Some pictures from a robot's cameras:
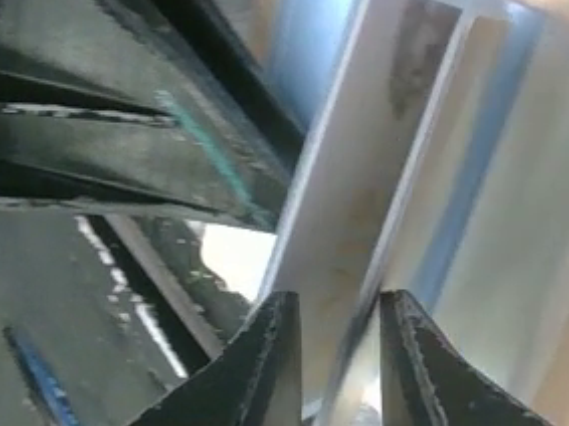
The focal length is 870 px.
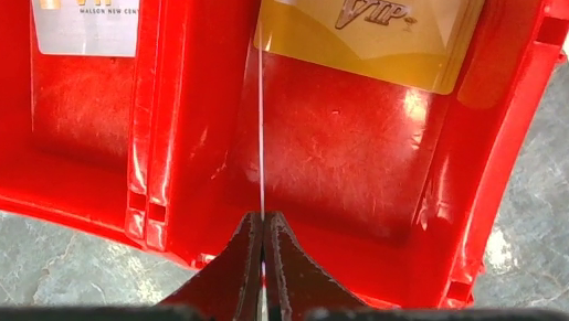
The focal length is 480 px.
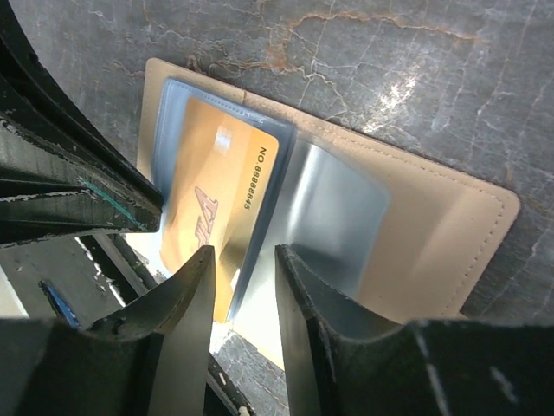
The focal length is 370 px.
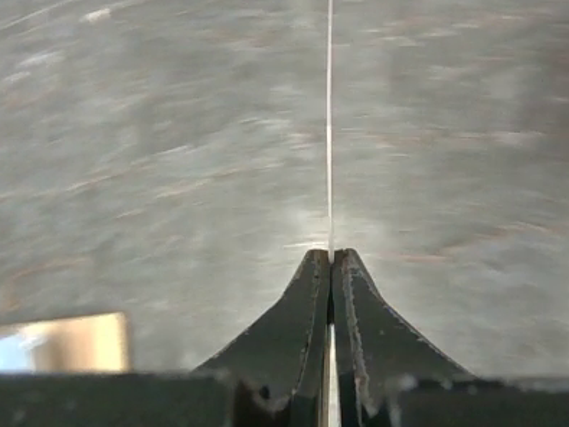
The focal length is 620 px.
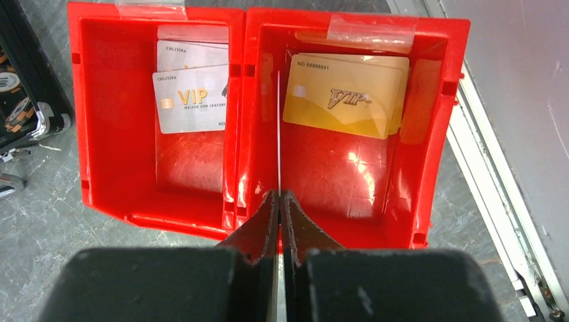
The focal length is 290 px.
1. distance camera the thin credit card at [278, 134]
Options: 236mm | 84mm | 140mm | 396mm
236mm
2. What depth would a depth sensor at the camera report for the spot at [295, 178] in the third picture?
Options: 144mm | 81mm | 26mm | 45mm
144mm
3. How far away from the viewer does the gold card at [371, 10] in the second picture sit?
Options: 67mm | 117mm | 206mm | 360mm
206mm
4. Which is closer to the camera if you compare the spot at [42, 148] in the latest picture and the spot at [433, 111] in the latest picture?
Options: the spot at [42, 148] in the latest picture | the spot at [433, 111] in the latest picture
the spot at [433, 111] in the latest picture
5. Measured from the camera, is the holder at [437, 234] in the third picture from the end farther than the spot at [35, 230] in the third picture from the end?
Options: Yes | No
No
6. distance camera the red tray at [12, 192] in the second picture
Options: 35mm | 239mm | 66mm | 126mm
239mm
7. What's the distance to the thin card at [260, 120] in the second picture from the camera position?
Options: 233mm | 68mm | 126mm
233mm
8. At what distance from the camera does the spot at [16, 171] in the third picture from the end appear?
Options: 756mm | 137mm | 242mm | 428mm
137mm
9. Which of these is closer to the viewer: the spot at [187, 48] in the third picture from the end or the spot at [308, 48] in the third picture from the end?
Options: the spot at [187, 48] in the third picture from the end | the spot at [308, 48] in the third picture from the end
the spot at [308, 48] in the third picture from the end
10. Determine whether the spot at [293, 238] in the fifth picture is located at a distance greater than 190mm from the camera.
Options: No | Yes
No
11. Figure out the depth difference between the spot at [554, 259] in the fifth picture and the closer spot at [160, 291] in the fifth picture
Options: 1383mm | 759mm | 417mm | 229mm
229mm
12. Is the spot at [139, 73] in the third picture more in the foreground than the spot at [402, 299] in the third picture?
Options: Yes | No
No
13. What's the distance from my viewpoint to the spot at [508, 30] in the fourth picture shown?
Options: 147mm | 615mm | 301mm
301mm
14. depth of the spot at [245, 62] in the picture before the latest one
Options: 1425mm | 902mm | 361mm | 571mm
361mm
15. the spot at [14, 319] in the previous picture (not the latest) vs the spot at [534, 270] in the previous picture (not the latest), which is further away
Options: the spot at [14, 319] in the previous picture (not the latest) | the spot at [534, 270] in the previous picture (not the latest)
the spot at [14, 319] in the previous picture (not the latest)
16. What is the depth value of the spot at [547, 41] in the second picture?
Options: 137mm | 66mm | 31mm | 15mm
137mm
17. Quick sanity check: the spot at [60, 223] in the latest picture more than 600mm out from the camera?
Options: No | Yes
No
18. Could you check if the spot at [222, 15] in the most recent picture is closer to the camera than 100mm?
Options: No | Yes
No
